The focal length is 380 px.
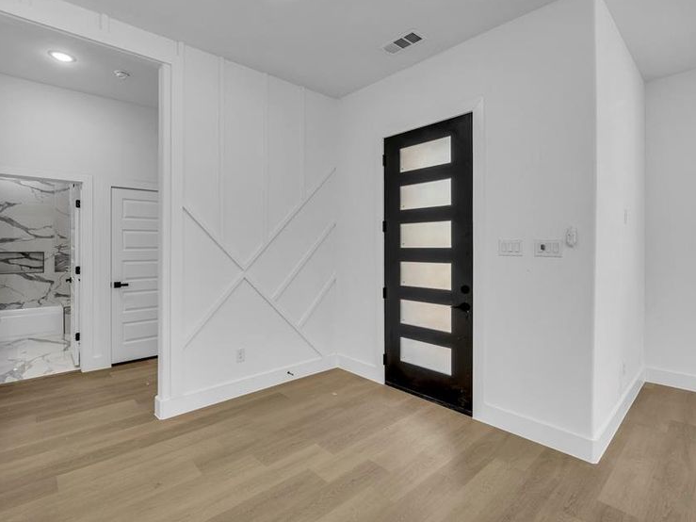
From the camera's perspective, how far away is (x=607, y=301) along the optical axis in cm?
279

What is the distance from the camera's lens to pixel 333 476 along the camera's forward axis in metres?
2.31

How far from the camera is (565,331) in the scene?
267 cm

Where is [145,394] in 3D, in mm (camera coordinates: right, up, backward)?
(-1924, -1260, -3515)

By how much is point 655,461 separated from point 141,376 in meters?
4.46

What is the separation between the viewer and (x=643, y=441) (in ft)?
9.15

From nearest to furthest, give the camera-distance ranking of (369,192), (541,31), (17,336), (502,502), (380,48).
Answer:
(502,502) < (541,31) < (380,48) < (369,192) < (17,336)

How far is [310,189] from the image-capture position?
4.12m

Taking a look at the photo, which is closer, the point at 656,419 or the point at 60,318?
the point at 656,419

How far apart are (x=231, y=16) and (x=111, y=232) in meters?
2.89

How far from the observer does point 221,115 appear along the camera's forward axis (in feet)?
11.1

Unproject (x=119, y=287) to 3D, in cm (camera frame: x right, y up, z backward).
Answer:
(-274, -32, -439)

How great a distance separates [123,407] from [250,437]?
4.32ft

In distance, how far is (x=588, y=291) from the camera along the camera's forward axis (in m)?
2.56

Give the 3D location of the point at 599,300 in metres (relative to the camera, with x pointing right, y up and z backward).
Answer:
(1.68, -0.26, -2.61)

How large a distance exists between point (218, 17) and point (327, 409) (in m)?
3.26

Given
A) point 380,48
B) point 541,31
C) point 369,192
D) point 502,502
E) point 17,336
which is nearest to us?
point 502,502

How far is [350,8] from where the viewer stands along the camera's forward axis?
272cm

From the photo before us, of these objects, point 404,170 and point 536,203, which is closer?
point 536,203

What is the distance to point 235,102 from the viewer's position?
11.5 feet

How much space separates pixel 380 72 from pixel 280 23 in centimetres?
118

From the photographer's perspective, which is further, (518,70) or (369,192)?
(369,192)

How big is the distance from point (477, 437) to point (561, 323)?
1.01 metres
